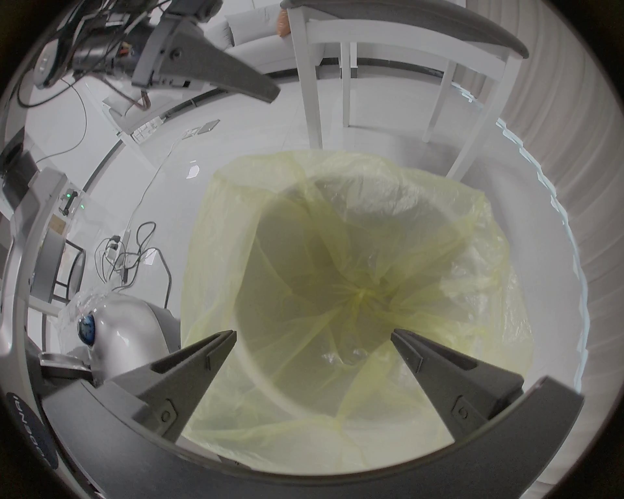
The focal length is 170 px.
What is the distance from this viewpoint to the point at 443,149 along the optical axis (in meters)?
0.503

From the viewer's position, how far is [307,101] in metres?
0.267

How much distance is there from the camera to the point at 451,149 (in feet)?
1.646

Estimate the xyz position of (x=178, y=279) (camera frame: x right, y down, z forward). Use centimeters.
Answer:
(-39.1, 8.6, 40.9)

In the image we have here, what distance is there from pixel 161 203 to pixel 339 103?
0.999 m

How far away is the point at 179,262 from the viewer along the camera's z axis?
432 millimetres

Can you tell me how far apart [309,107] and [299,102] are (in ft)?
2.529

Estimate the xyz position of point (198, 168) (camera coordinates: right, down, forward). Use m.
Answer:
(-0.510, -0.363, 0.622)

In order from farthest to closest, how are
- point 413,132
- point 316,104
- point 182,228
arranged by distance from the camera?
point 413,132 → point 182,228 → point 316,104

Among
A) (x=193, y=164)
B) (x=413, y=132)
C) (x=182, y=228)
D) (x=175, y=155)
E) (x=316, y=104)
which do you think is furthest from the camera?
(x=175, y=155)

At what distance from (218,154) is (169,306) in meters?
0.648

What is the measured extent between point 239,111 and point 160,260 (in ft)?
3.349

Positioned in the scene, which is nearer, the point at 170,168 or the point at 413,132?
the point at 413,132

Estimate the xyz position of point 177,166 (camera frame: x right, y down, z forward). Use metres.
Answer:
(-0.701, -0.436, 0.677)

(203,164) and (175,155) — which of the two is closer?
(203,164)

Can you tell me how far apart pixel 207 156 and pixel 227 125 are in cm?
30.2

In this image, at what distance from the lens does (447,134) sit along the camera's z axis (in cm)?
54.9

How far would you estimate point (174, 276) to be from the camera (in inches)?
16.36

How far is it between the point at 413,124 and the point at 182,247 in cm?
105.4

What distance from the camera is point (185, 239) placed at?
462 millimetres

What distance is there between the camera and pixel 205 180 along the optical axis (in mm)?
573

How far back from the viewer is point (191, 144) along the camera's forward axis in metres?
0.760

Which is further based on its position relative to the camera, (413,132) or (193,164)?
(193,164)
